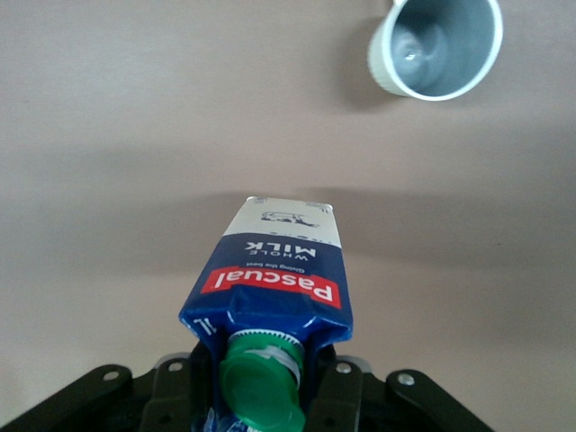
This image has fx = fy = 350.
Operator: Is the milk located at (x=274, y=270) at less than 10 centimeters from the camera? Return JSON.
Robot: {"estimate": false}
